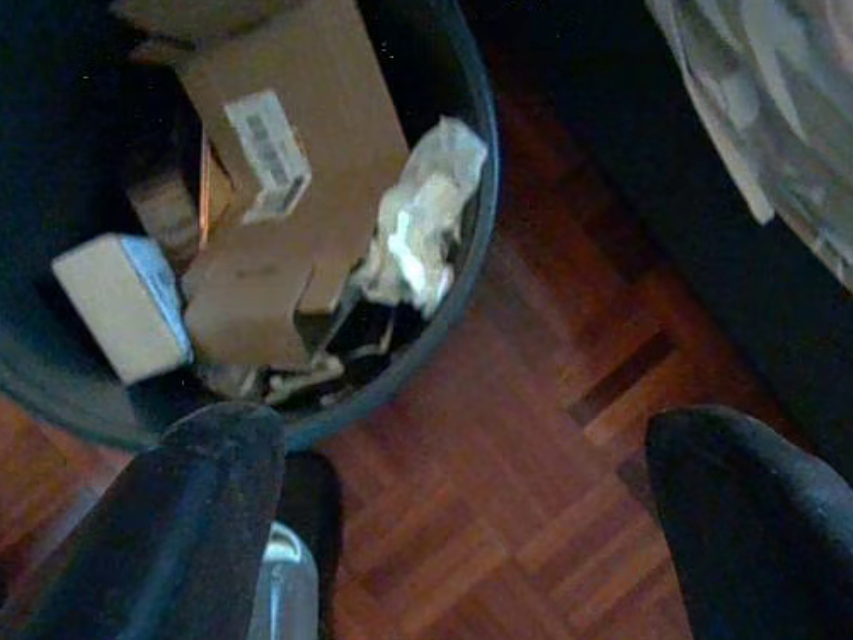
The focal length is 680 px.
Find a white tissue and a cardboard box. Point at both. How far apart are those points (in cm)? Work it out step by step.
White tissue: pixel (404, 271), depth ≈ 38.0 cm
Cardboard box: pixel (116, 280), depth ≈ 40.5 cm
Offset in the image plane ≈ 17.3 cm
Depth offset = 40.5 - 38.0 = 2.5 cm
Total distance = √(offset in the image plane² + depth offset²) = √(17.3² + 2.5²) = 17.5 cm
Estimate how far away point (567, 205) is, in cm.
64.4
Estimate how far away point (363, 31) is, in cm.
39.7
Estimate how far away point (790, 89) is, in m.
0.371
